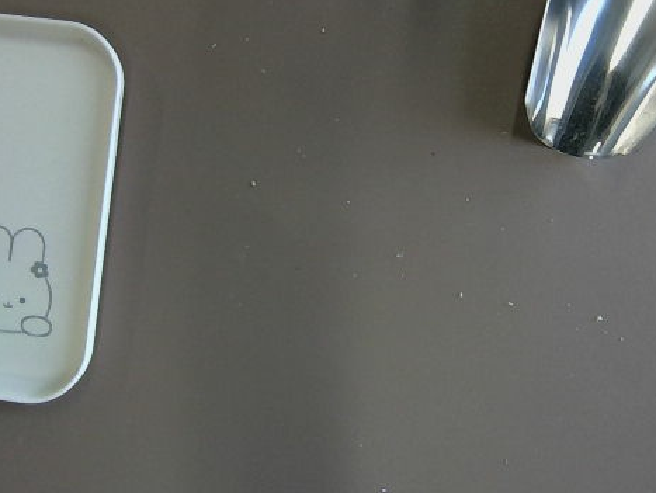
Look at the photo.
How far is it from the point at (565,360) over to the metal scoop near (632,16)? Round it.
=> around 20 centimetres
Tell me the distance from the camera to the metal scoop near (632,16). Round it.
=> around 34 centimetres
Estimate the distance from the camera to the point at (326,106). Round it.
=> around 38 centimetres
What depth would a depth sensor at the camera report for the point at (90,288)? Round it.
=> around 39 centimetres
Estimate the distance that separates the point at (486,326) and the point at (555,89). Round it.
=> around 14 centimetres
What's the z-distance of the point at (202,474) from the camera? Round it.
=> around 40 centimetres
